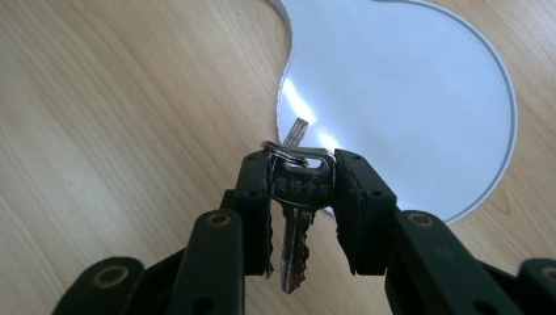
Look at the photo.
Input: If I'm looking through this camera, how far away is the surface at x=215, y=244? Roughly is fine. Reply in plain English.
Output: About 6 cm.
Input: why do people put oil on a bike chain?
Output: it cuts down friction and helps keep the chain from wearing out or rusting.
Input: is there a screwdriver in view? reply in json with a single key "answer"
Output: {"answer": "no"}
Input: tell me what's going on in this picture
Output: a black two-fingered gripper is holding some metal keys on a ring. below it is a surface with a light wood grain, and a flat white thing with a rounded edge lies on it near the top right.
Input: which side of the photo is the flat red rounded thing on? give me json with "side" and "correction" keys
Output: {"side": "right", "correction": "the flat rounded thing is white, not red"}
